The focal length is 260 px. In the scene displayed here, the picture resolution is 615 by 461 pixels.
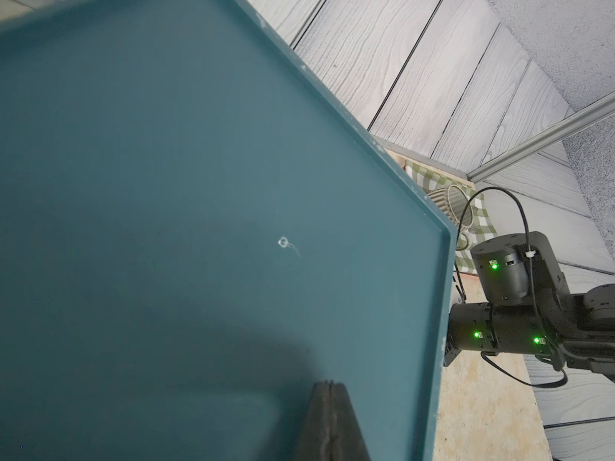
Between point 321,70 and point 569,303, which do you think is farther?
point 321,70

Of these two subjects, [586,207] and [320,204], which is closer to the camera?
[320,204]

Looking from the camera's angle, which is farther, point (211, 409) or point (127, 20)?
point (127, 20)

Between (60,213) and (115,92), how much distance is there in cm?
4.3

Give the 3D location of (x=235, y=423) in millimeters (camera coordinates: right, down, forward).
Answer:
(-23, 58, 82)

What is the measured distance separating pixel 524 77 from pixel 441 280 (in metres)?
0.651

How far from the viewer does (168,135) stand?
0.318 ft

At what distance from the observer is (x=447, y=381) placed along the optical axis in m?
0.452

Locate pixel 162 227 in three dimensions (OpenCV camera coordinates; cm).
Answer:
(-4.8, -0.1, 8.7)

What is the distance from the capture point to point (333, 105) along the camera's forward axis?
14.4 cm

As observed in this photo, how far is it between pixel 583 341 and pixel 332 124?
0.921 ft

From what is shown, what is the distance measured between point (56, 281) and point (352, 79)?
50.8 centimetres

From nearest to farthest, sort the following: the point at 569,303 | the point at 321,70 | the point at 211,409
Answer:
the point at 211,409 → the point at 569,303 → the point at 321,70

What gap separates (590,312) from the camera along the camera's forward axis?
220 mm

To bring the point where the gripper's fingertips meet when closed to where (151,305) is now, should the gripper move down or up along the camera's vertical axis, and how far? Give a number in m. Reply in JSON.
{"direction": "up", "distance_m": 0.031}

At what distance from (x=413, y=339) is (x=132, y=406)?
12.1 centimetres

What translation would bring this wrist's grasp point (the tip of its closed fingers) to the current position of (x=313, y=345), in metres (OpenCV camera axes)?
(-0.001, -0.009, 0.009)

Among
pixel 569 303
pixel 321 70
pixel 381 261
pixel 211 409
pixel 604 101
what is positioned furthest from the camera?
pixel 604 101

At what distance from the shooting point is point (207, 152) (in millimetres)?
104

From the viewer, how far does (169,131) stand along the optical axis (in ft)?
0.320

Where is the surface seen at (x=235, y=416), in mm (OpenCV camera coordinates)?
(-23, 56, 82)

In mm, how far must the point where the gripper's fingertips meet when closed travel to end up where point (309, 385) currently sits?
5

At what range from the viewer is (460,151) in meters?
0.702

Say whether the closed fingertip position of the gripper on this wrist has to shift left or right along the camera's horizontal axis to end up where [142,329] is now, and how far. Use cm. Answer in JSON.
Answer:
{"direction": "left", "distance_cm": 5.2}

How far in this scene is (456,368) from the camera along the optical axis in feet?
1.551

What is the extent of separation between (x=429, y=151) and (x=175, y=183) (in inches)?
28.15

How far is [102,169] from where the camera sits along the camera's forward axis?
8.3 centimetres
